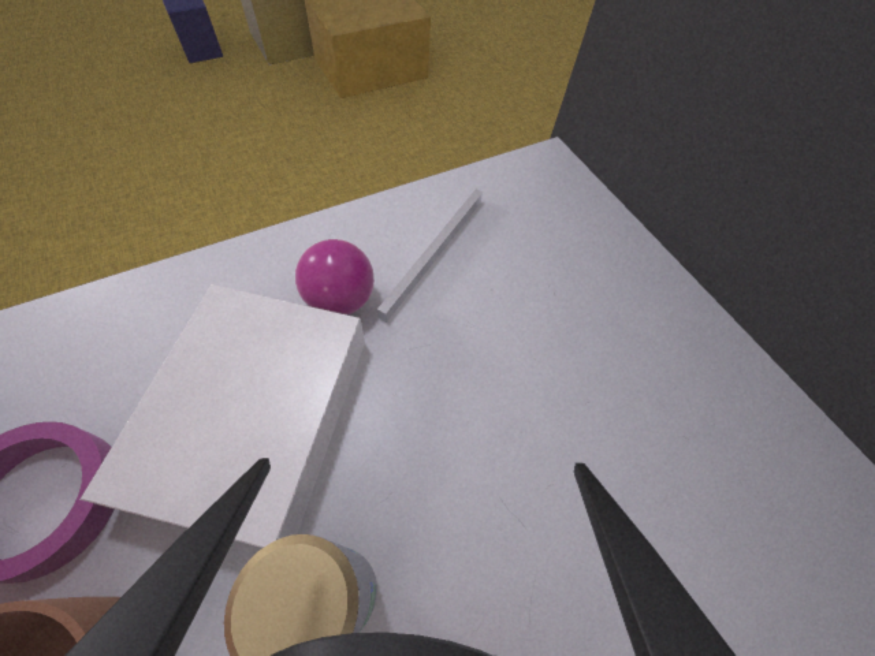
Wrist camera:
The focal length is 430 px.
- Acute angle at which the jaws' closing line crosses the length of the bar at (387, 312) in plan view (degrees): 60
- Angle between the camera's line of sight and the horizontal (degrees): 60
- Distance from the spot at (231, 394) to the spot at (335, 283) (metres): 0.111
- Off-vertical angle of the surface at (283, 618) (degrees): 90
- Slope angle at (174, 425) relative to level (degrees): 0
